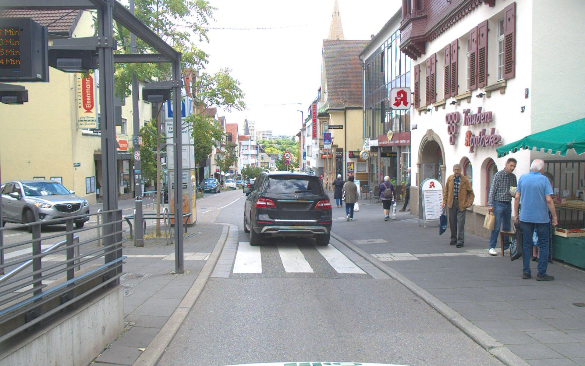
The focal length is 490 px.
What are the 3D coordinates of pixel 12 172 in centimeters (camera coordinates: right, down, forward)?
(-1529, -39, 2647)

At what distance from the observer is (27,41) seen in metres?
4.79

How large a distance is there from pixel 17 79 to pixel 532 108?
9118 mm

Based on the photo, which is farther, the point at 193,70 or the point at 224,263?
the point at 193,70

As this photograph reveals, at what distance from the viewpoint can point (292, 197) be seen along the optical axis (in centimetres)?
1089

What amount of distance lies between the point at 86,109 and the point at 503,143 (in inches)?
889

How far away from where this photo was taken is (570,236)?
8355 millimetres

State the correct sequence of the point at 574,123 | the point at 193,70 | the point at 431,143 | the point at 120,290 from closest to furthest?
the point at 120,290, the point at 574,123, the point at 193,70, the point at 431,143

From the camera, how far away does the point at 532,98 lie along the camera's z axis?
10003 millimetres

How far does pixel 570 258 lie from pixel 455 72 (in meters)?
7.26

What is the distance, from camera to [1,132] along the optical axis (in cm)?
2641

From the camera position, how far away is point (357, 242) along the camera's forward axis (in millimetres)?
12343

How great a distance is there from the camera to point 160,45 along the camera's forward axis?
22.3ft

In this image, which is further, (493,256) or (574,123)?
(493,256)

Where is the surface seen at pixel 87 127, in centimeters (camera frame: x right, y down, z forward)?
(-1144, -271, 2678)

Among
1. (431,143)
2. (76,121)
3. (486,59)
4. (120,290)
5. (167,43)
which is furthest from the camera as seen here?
(76,121)

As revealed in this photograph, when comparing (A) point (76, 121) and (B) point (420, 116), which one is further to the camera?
(A) point (76, 121)

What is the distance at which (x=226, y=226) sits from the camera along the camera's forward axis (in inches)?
627

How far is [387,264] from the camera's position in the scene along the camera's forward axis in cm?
899

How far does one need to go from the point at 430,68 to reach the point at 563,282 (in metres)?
10.8

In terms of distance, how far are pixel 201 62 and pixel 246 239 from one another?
15.2 ft

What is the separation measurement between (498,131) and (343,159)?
112 feet

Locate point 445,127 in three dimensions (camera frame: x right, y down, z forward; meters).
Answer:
(4.63, -1.54, 15.33)
